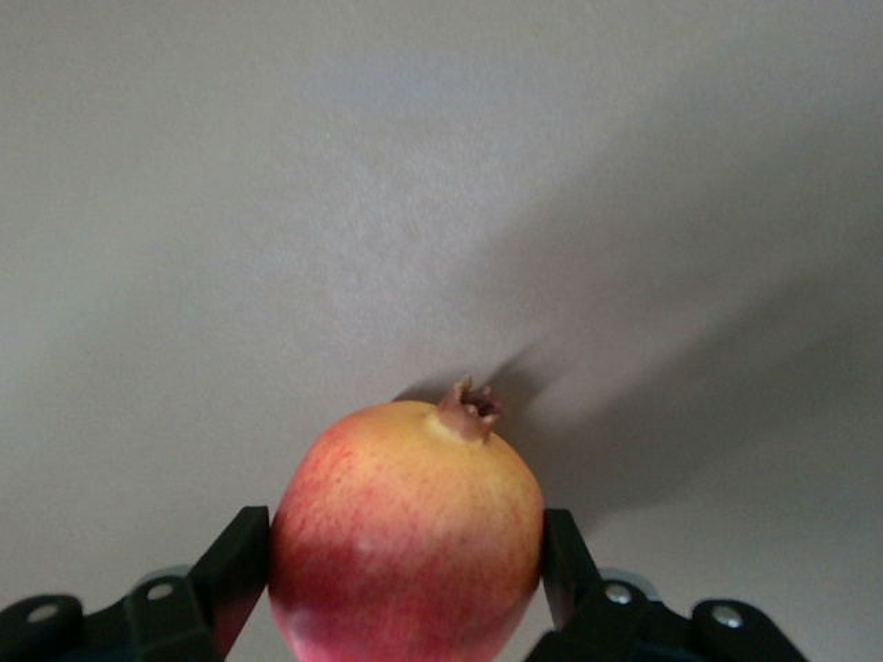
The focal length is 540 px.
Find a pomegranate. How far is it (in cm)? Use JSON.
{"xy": [406, 537], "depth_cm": 12.4}
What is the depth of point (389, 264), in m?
0.176
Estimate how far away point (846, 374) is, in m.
0.153
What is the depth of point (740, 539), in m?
0.168
